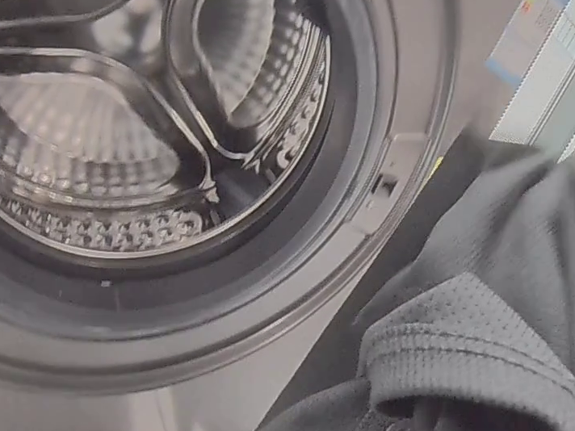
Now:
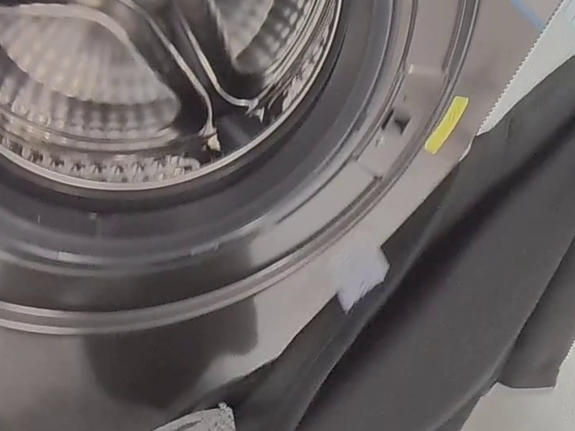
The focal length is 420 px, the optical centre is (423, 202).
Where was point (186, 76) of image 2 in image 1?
[183, 134]
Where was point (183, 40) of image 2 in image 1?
[179, 100]
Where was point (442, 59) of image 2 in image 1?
[425, 125]
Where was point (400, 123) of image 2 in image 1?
[389, 186]
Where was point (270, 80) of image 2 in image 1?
[263, 132]
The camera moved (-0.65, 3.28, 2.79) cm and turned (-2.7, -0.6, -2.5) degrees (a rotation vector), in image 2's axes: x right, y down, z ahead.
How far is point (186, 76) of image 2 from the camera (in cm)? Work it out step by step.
Match in image 1: (183, 134)
Lens distortion: too large to triangulate
Depth by eye ≈ 48.3 cm
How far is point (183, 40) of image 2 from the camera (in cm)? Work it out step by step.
Match in image 1: (179, 100)
Lens distortion: too large to triangulate
Depth by eye ≈ 45.2 cm
